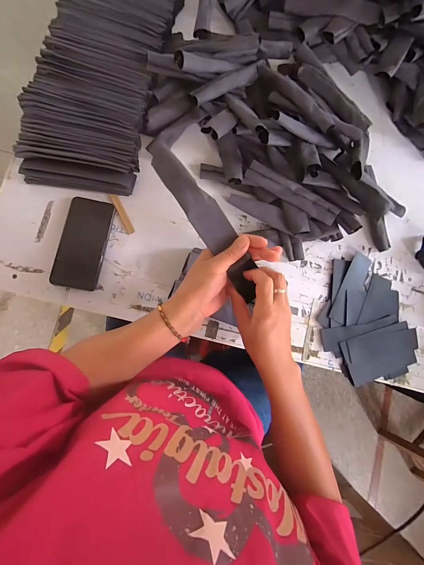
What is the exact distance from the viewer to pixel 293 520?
27.5 centimetres

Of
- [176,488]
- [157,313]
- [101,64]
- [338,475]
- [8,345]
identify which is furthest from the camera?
[338,475]

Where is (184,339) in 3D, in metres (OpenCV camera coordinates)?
(-0.038, 0.079, 0.375)

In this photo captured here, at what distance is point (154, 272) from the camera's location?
0.505 meters

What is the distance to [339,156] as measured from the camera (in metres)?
0.526

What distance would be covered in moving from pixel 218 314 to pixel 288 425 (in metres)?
0.215

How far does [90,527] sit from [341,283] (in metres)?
0.537

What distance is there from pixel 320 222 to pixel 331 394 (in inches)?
44.94

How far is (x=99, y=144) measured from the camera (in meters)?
0.474

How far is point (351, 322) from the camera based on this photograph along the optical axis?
1.791 feet

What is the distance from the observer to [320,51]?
1.904 feet

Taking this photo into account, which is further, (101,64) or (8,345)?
(8,345)

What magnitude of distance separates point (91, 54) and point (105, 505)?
666 mm

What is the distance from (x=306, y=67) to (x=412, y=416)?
1.626 meters

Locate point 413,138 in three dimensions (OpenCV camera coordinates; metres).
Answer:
(0.453, -0.323, 0.608)

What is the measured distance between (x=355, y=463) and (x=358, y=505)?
0.191 metres

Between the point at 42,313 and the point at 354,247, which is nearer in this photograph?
the point at 354,247

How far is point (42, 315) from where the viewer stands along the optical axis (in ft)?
4.012

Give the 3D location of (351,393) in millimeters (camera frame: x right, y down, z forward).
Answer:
(693, 549, 1343)

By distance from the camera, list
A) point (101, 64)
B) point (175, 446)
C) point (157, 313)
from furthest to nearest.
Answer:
1. point (101, 64)
2. point (157, 313)
3. point (175, 446)

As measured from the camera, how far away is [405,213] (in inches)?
22.52

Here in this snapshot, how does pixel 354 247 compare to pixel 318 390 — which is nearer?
pixel 354 247

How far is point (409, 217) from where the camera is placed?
1.931 ft
